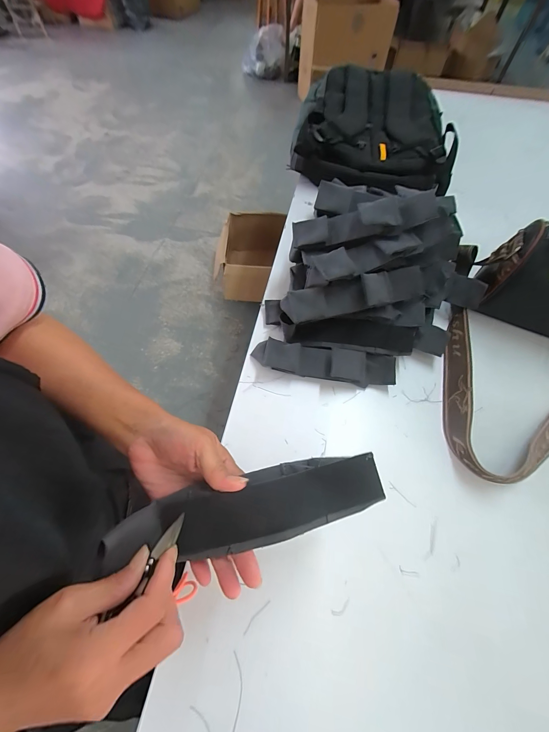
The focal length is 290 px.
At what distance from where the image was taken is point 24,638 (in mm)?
164

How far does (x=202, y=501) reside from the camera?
23.1 cm

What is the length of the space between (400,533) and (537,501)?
0.624ft

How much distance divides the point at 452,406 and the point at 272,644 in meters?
0.36

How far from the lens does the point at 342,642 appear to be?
29.3cm

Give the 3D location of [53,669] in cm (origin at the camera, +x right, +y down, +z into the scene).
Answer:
(-11.8, 16.1, 15.3)

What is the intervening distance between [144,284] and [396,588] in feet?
5.84

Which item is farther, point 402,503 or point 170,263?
point 170,263

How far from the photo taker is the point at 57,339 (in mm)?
285

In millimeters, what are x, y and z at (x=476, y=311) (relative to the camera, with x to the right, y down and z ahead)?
(348, -93, 494)

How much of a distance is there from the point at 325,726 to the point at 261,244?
5.770 feet

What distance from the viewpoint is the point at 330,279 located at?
1.274 ft

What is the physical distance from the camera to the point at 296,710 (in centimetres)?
27.2

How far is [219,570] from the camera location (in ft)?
0.72

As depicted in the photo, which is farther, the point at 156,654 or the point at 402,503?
the point at 402,503

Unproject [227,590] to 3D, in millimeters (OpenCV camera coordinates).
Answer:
(-35, 169, 215)

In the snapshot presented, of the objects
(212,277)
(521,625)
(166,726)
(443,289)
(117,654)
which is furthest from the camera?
(212,277)

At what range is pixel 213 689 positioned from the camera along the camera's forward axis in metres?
0.28

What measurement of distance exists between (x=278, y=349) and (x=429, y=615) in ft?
1.15

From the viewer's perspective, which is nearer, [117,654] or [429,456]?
[117,654]

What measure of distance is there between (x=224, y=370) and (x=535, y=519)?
112.9 centimetres

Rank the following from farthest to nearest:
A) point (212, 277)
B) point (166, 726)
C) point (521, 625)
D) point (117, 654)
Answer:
1. point (212, 277)
2. point (521, 625)
3. point (166, 726)
4. point (117, 654)

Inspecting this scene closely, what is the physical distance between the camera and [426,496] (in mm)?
362
